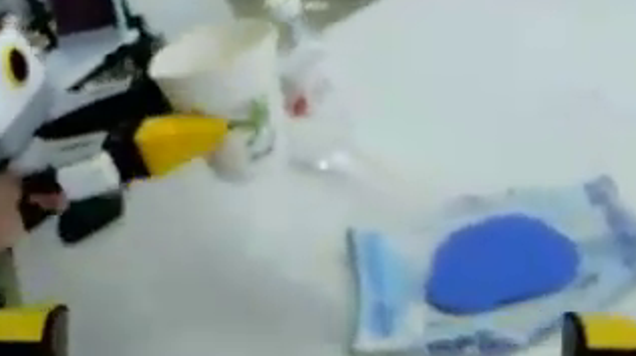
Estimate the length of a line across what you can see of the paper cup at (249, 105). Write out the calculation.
True span ~ 9.2 cm
Edges: (198, 29), (281, 153)
Span in the image = sqrt((281 - 198)**2 + (153 - 29)**2) = 149 px
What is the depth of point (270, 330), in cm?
28.4
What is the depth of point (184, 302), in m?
0.329
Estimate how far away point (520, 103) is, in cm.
42.3
